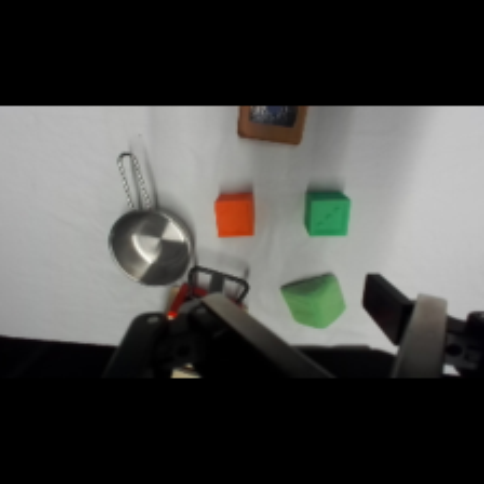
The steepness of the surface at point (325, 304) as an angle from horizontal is 34 deg.
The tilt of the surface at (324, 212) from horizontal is 1 deg.
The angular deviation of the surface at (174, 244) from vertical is 86 deg.
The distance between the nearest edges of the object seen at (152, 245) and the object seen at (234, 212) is 2.0 inches.
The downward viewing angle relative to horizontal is 69 deg.
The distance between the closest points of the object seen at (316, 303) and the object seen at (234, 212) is 5.1 inches.
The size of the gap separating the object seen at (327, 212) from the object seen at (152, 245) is 7.1 inches.
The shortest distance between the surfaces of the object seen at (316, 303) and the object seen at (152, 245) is 6.8 inches.
